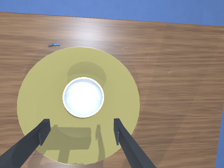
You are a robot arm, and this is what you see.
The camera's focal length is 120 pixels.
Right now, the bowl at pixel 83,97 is 13.5cm from the gripper tips.
